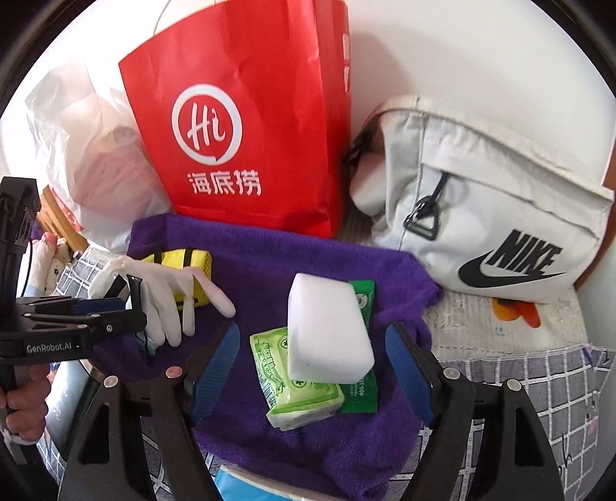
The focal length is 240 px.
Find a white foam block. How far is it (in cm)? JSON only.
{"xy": [330, 348], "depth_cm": 13.4}
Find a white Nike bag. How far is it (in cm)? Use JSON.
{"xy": [497, 216], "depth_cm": 15.4}
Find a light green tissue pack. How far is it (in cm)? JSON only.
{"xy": [296, 404], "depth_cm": 13.3}
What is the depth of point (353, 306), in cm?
16.7
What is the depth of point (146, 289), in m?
0.17
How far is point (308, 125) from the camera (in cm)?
16.4
